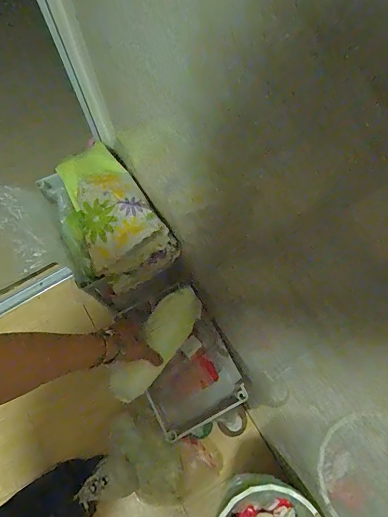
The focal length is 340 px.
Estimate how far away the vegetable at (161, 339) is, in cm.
60.0
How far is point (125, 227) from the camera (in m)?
0.62
